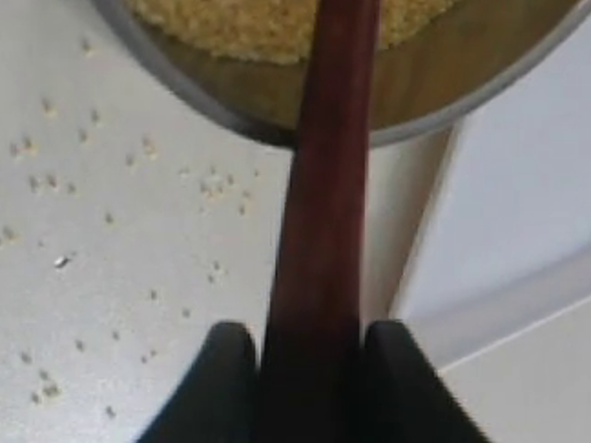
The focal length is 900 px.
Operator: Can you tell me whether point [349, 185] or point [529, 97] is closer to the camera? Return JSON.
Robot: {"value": "point [349, 185]"}
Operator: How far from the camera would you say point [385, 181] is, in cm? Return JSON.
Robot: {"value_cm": 26.7}
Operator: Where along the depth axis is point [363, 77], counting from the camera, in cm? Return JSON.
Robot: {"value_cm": 11.2}
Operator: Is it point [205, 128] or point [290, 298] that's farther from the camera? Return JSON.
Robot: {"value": "point [205, 128]"}
